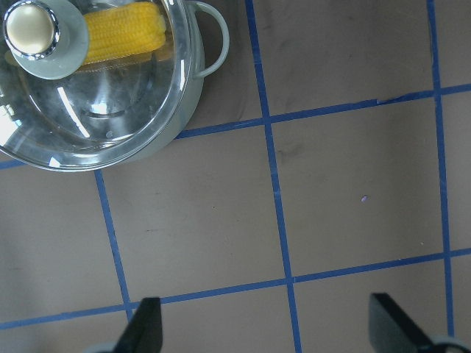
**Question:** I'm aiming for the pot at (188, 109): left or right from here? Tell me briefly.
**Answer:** Left for the pot at (188, 109).

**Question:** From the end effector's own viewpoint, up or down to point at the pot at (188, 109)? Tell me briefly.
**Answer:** The gripper should go up.

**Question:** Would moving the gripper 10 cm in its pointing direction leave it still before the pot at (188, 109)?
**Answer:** Yep

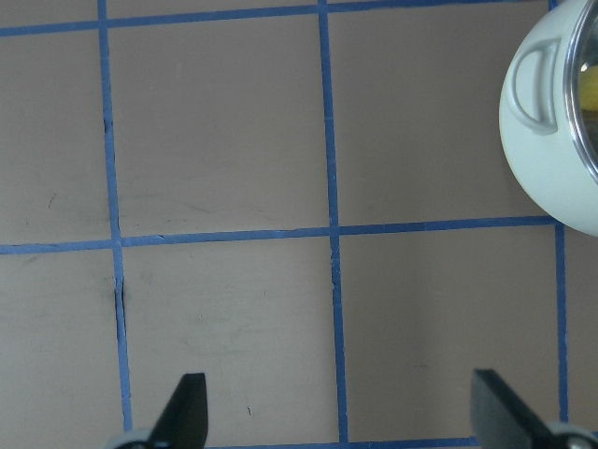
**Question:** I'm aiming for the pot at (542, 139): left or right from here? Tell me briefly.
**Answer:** Right for the pot at (542, 139).

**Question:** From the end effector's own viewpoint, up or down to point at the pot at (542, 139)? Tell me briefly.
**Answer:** The gripper should go up.

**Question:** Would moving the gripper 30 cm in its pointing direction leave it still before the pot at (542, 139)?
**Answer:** Nope

